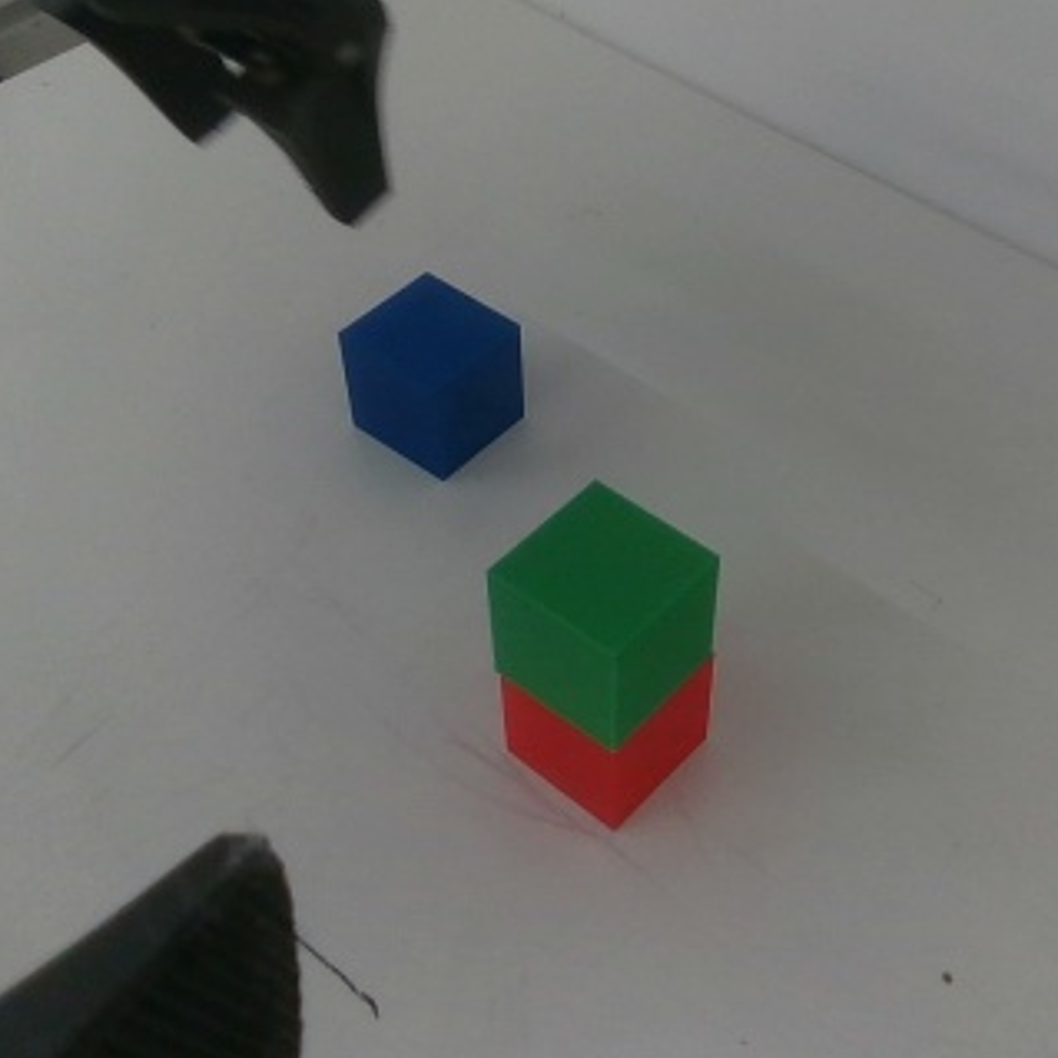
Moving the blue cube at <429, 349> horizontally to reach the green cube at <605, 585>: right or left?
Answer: right
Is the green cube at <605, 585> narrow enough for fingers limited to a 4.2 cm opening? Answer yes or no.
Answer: No.
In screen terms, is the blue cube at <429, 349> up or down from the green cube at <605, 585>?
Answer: up
